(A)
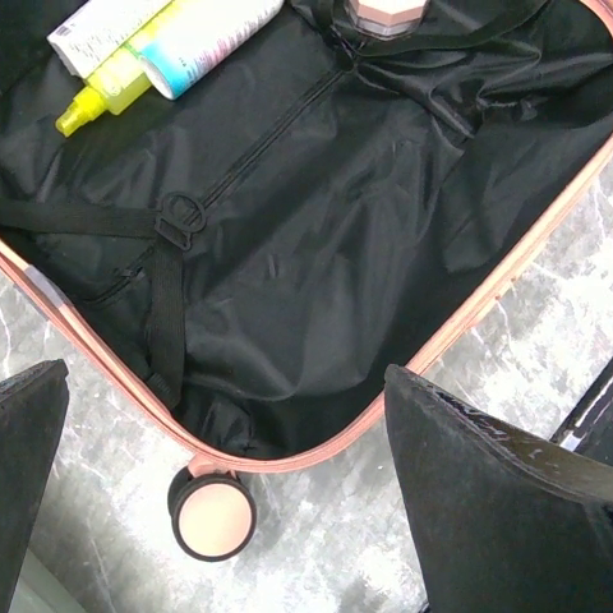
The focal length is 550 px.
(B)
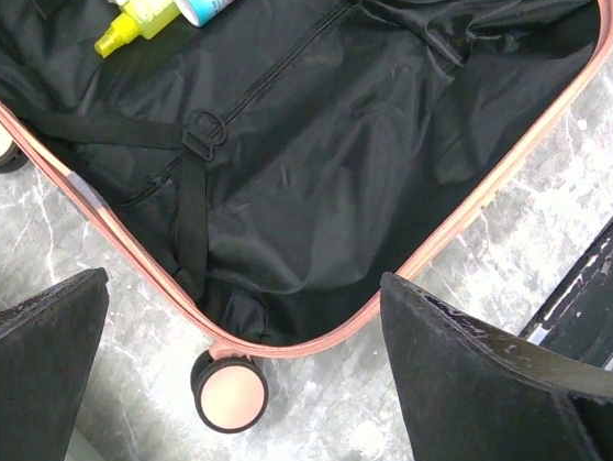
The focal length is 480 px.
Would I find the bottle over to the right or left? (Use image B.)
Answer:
Left
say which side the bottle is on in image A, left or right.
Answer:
Left
